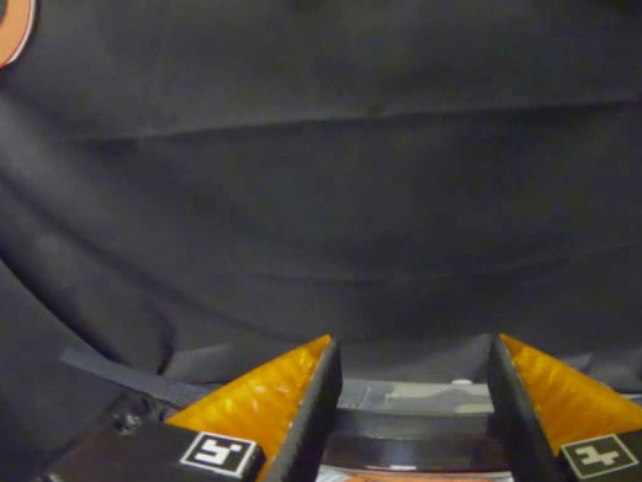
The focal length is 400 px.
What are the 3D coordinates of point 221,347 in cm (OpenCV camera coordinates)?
(-26.9, 31.3, 97.3)

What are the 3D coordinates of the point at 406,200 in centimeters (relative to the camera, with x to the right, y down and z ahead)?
(10.7, -5.9, 49.3)

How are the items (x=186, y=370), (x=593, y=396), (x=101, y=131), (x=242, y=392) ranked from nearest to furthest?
(x=593, y=396) → (x=242, y=392) → (x=101, y=131) → (x=186, y=370)

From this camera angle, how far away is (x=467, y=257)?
0.573 m

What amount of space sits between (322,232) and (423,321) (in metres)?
0.321

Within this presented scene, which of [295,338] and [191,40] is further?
[295,338]

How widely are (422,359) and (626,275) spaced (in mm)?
501

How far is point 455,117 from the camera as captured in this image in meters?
0.386

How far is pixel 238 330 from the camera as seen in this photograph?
0.877 meters

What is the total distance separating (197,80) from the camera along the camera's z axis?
1.298 feet

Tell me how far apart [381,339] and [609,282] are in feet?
1.572

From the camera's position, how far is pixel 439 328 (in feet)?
2.487

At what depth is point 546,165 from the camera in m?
0.416

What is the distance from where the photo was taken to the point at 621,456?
0.056 m

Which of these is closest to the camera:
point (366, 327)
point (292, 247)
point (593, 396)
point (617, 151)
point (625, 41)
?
point (593, 396)

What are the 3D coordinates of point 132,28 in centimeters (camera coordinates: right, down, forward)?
(-23.6, -25.2, 35.0)

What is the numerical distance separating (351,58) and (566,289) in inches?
23.15

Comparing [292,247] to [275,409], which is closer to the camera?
[275,409]

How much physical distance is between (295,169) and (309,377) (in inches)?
14.87

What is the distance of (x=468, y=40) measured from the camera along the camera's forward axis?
1.017ft

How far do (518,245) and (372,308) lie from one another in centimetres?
29.8

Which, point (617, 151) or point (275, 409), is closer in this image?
point (275, 409)

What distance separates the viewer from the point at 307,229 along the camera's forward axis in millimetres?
565
